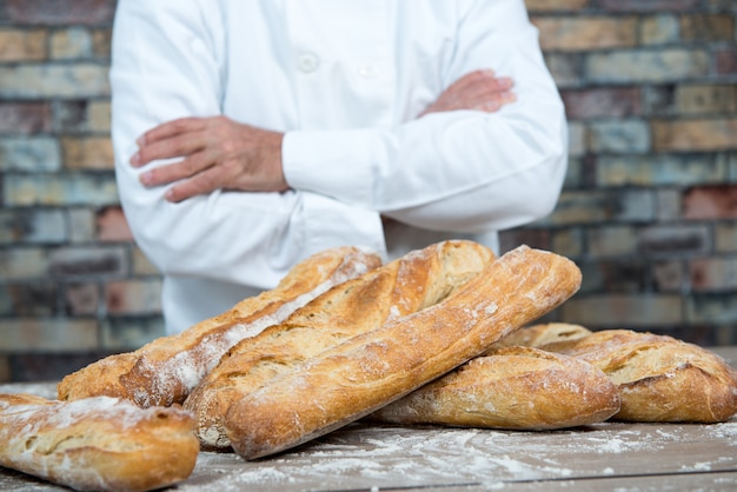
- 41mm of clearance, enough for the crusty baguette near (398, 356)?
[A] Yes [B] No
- [B]
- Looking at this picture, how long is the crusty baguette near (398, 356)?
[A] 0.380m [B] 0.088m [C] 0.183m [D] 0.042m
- [A]
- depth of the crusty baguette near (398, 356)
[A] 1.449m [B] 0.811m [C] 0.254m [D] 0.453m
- [A]
